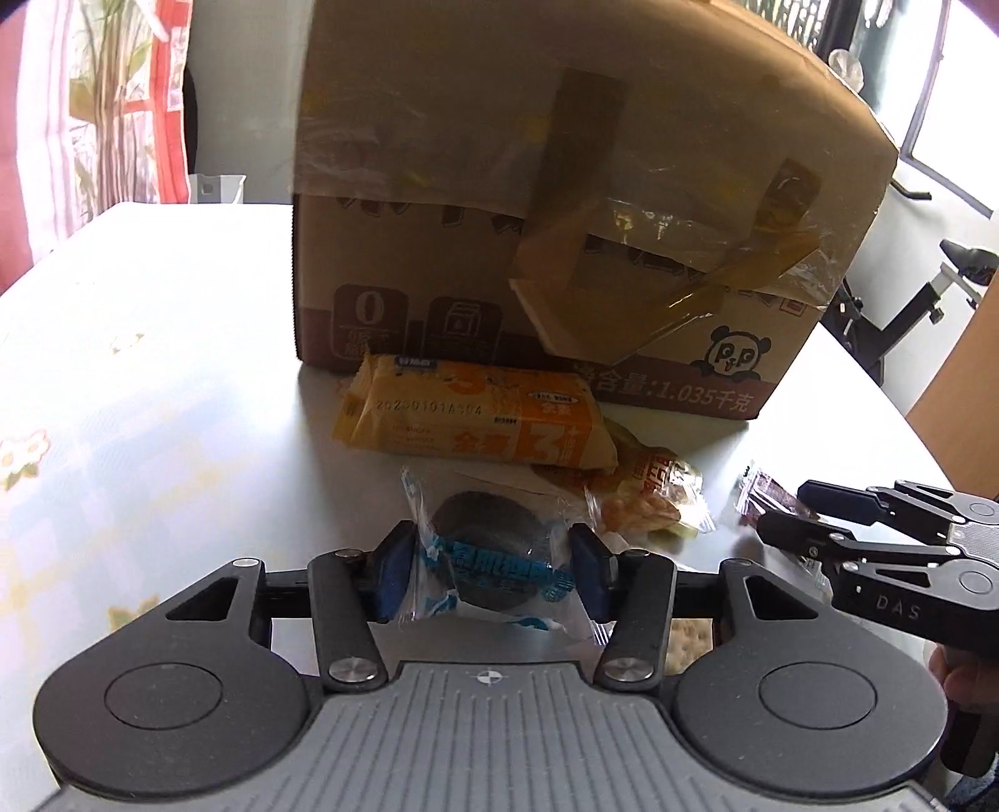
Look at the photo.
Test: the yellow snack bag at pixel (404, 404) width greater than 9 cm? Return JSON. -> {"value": false}
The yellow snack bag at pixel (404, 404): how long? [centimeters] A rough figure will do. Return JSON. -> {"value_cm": 12}
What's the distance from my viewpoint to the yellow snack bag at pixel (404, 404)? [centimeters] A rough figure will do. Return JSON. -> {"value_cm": 19}
